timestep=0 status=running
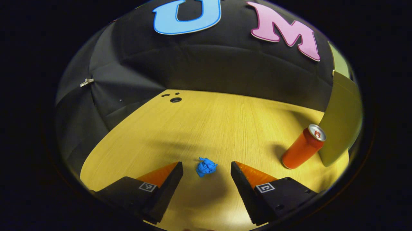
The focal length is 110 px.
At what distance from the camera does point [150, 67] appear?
around 387 millimeters

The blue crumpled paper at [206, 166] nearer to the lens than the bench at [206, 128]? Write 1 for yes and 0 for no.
1

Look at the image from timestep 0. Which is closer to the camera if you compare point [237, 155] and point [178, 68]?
point [237, 155]

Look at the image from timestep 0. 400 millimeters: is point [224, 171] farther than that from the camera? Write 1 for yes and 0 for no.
0

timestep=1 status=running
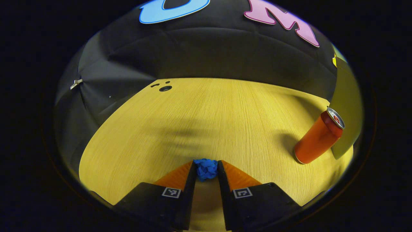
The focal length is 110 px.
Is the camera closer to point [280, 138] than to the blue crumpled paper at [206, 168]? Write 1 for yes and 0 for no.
0

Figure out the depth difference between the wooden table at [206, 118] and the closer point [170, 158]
around 74 millimeters

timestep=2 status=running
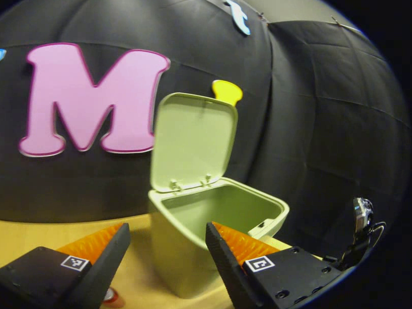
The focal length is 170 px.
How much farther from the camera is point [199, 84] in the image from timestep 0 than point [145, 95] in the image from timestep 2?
91 millimeters

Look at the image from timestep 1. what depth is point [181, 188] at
around 72 millimeters

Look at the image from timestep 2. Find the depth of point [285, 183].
around 833 millimeters

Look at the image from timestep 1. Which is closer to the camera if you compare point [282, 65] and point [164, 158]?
point [164, 158]

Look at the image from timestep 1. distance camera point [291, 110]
around 252 millimeters

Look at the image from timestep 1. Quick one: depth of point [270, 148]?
around 163 millimeters

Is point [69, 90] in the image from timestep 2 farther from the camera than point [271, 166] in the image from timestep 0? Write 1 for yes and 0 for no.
1

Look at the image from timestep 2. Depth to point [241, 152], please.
around 790 millimeters

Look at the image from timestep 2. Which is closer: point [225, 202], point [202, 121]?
point [202, 121]

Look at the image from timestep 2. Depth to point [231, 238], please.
around 118 millimeters

